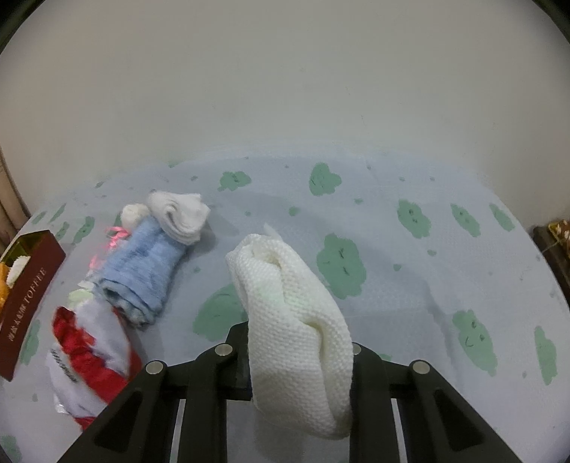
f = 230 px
How far is the surface at <182, 154> located from the surface at <127, 343>? 343 millimeters
Estimate the real-world distance between the surface at <245, 314> and the surface at <238, 351>. 92 millimeters
Could you estimate how far the surface at <225, 325> is from the camera? 157 millimeters
How big is the depth gap between the surface at <182, 154> and the surface at <127, 343>? 260 millimeters
Say how much deeper the surface at <232, 67> sits than the surface at <458, 317>. 135 millimeters
